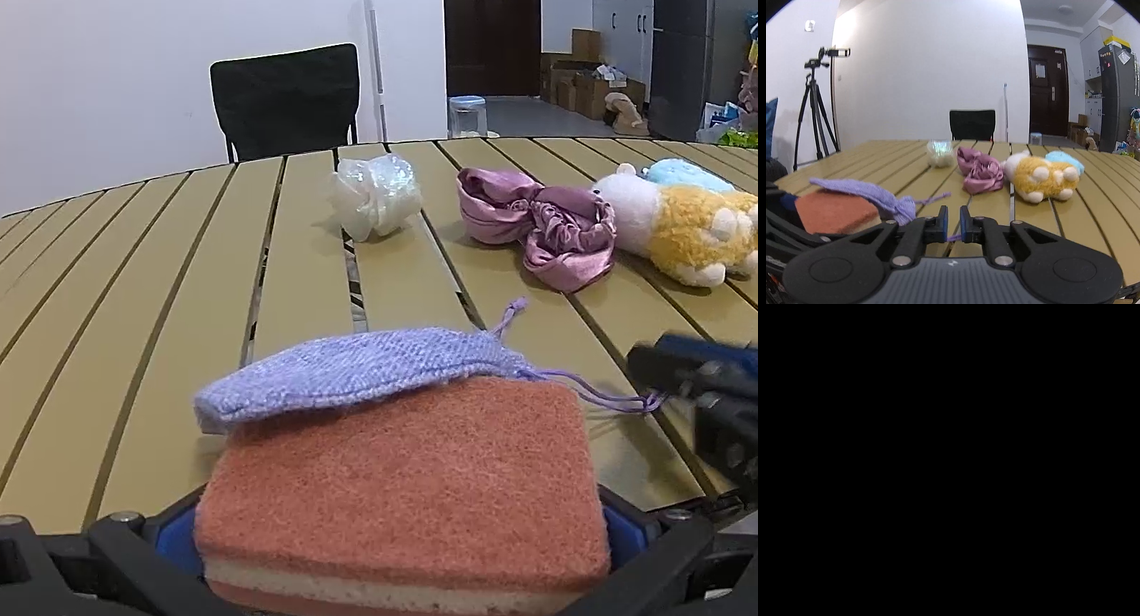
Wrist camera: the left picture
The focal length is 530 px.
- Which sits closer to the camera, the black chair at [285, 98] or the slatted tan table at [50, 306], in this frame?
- The slatted tan table.
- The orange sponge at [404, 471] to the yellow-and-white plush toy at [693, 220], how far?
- Approx. 24.0 cm.
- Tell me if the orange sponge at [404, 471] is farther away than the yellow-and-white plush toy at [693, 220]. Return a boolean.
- False
